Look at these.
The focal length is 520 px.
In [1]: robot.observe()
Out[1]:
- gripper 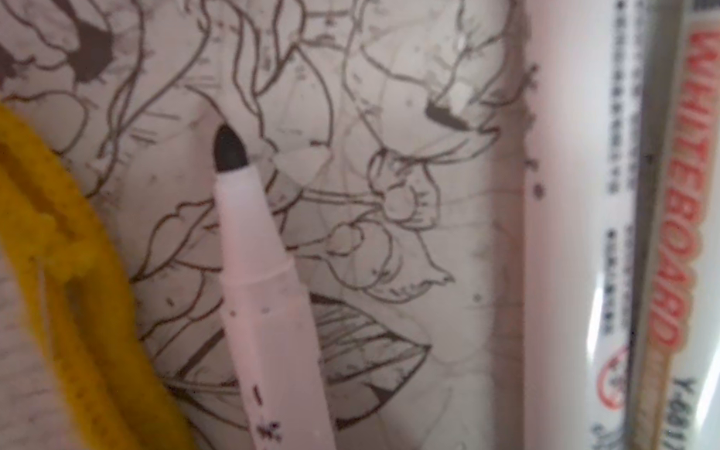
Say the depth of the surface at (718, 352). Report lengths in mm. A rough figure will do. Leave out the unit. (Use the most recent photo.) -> 74
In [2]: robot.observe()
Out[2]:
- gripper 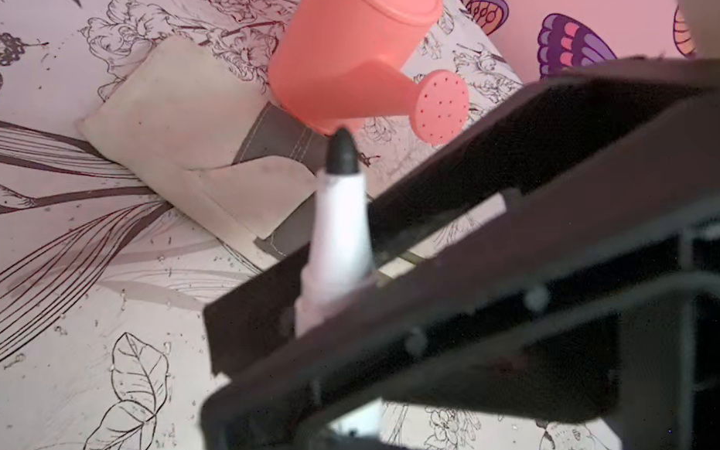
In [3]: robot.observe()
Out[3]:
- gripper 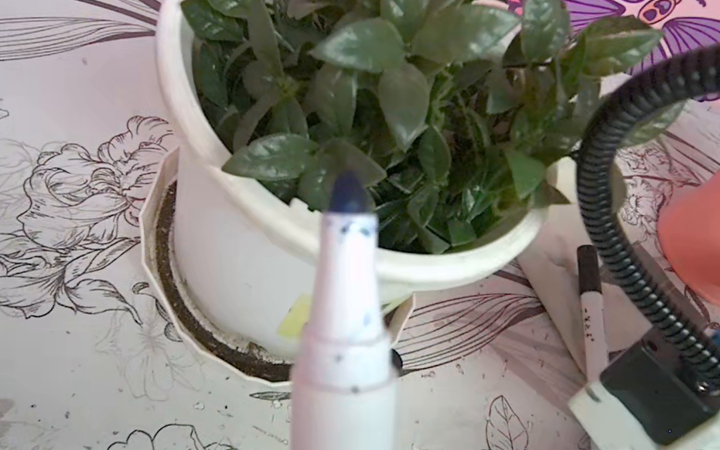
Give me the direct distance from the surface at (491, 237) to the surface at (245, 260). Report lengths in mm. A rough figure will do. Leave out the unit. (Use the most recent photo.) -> 92
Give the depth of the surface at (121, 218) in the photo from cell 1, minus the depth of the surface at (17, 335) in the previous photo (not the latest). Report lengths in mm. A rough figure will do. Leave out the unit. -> -159
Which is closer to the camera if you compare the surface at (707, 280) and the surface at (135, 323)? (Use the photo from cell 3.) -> surface at (135, 323)
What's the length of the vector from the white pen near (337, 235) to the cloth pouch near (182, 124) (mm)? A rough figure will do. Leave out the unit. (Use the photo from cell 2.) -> 299
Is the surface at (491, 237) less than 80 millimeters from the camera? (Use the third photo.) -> No.
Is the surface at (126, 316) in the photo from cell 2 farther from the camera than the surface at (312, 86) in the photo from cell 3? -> Yes.
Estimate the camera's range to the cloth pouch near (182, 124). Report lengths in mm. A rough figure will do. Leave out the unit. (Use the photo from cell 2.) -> 346
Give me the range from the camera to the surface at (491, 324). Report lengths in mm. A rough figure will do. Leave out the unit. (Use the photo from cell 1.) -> 87
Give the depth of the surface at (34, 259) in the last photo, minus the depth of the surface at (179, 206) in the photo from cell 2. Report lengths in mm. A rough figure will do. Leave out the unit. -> -60
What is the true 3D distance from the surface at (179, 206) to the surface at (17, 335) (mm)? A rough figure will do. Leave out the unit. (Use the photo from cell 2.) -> 110
